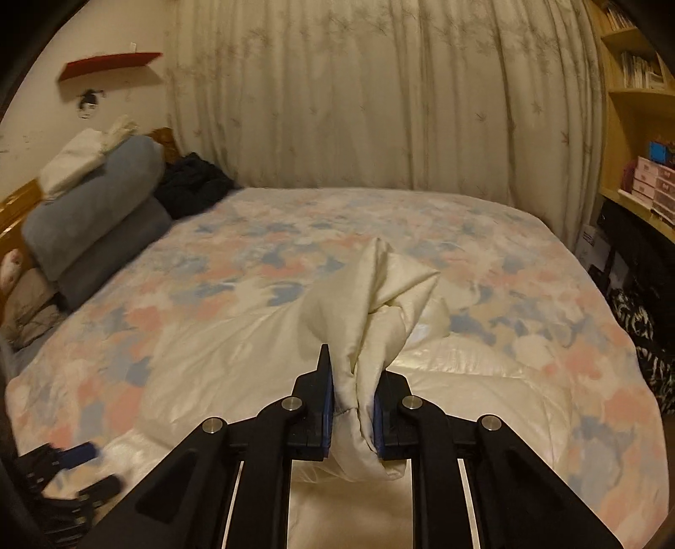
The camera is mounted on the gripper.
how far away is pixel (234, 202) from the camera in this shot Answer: 1.051 metres
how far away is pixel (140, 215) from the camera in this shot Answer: 0.888 metres
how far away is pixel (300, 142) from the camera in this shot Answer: 1.337 metres
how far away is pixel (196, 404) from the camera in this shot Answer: 0.283 metres
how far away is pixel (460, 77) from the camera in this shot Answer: 0.895 metres
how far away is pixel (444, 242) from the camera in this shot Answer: 0.745 metres
